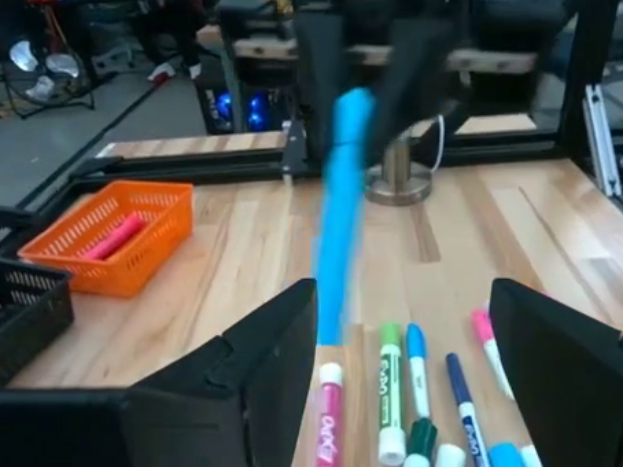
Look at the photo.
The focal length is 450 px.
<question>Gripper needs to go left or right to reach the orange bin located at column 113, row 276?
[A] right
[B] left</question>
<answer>B</answer>
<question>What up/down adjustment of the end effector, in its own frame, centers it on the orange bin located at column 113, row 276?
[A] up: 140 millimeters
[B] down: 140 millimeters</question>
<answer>B</answer>
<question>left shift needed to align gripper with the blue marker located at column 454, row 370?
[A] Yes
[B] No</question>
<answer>B</answer>
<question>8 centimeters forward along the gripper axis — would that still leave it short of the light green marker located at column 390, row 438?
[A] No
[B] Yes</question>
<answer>B</answer>
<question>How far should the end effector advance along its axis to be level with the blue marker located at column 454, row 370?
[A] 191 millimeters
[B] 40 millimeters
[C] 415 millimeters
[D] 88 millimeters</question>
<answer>A</answer>
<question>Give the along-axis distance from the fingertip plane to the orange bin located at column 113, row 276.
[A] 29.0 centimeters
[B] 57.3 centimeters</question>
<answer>A</answer>
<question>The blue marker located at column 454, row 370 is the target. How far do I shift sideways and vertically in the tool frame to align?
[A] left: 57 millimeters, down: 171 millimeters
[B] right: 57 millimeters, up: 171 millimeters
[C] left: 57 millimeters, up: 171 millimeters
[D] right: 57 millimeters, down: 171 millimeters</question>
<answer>D</answer>
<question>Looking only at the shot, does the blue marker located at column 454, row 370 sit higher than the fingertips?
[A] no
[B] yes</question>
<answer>A</answer>
